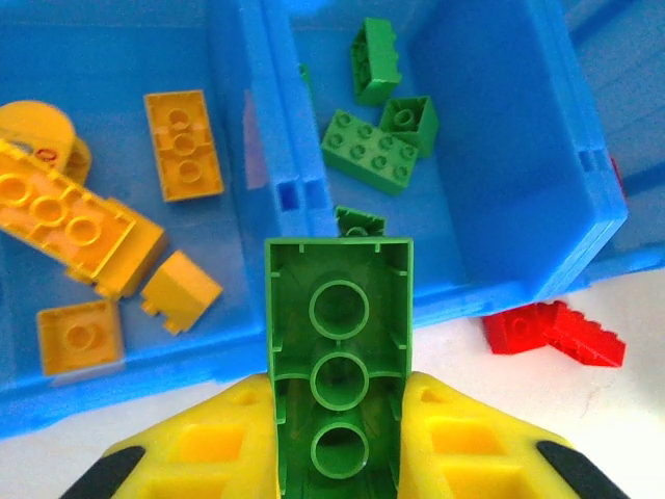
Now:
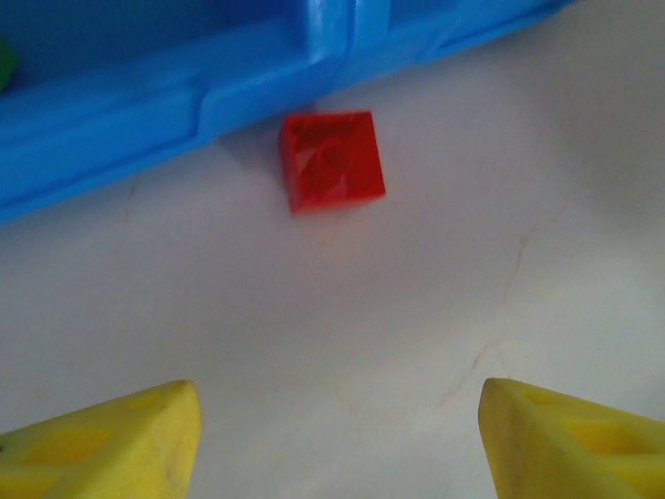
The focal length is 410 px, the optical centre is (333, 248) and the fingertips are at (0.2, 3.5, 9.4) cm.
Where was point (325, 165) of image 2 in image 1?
[517, 330]
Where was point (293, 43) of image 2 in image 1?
[524, 290]
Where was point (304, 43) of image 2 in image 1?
[532, 292]
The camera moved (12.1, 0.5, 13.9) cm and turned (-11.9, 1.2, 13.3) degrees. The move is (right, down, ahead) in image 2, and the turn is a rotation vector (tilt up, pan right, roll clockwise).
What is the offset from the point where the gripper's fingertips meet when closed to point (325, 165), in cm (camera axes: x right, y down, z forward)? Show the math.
Match in image 1: (517, 330)
Lens distortion: small
With the camera's turn undone = (517, 330) rotated by (11.9, -1.2, -13.3) degrees = (509, 202)
Parallax in x = 509 − 325 = 184 px
Pixels from centre = 509 − 333 = 176 px
Depth = (focal length × move right − pixels from centre × move ahead) / parallax = (410 × 12.1 − 176 × 13.9) / 184 = (4961 − 2446.4) / 184 = 2514.6 / 184 = 13.7 cm
Right of the camera = (x − centre x) × depth / focal length = (325 − 333) × 13.7 / 410 = -0.3 cm
Down from the camera = (y − centre y) × depth / focal length = (165 − 248) × 13.7 / 410 = -2.8 cm
Offset = (right, down, depth) − fingertips = (-0.3, -2.8, 13.7) − (0.2, 3.5, 9.4) = (-0.5, -6.3, 4.3) cm
Would the fingertips close on that exact spot? no
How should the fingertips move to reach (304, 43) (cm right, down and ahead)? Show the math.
Match in image 1: (532, 292)
Lens distortion: small
With the camera's turn undone = (532, 292) rotated by (11.9, -1.2, -13.3) degrees = (519, 161)
Parallax in x = 519 − 304 = 215 px
Pixels from centre = 519 − 333 = 186 px
Depth = (focal length × move right − pixels from centre × move ahead) / parallax = (410 × 12.1 − 186 × 13.9) / 215 = (4961 − 2585.4) / 215 = 2375.6 / 215 = 11.0 cm
Right of the camera = (x − centre x) × depth / focal length = (304 − 333) × 11.0 / 410 = -0.8 cm
Down from the camera = (y − centre y) × depth / focal length = (43 − 248) × 11.0 / 410 = -5.5 cm
Offset = (right, down, depth) − fingertips = (-0.8, -5.5, 11.0) − (0.2, 3.5, 9.4) = (-1.0, -9.0, 1.6) cm
Would the fingertips close on that exact spot? no
